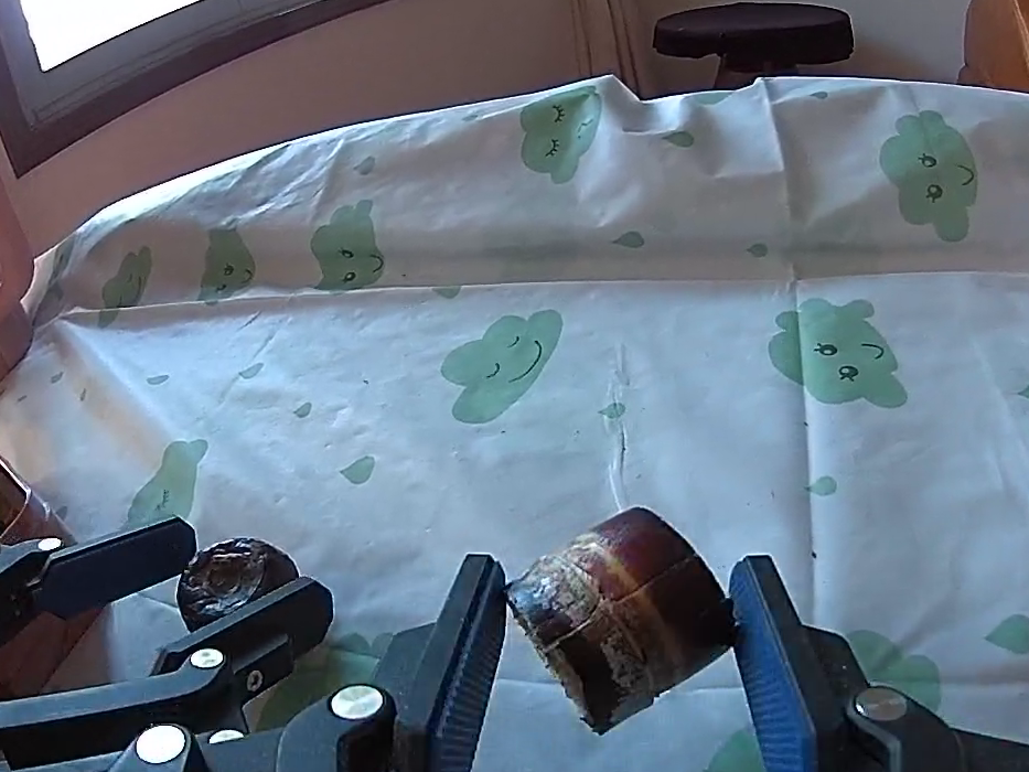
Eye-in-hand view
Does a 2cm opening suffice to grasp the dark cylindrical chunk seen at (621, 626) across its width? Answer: No
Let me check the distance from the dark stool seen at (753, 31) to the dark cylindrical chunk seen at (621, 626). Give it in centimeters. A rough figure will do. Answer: 191
